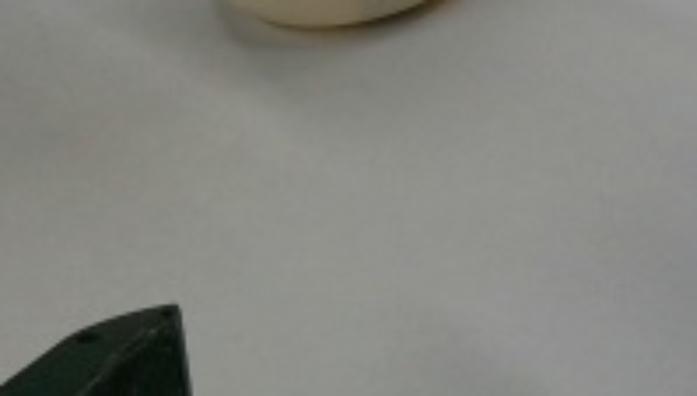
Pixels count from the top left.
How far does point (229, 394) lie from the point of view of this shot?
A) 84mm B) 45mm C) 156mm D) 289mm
C)
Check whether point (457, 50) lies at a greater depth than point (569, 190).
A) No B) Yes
B)
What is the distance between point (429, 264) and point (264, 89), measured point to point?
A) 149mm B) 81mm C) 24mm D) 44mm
B)
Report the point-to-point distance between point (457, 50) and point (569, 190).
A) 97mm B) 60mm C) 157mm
B)
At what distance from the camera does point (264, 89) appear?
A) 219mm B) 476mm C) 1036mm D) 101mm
A)
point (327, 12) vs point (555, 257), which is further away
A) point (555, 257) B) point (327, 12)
B)
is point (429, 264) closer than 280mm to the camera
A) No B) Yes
B)
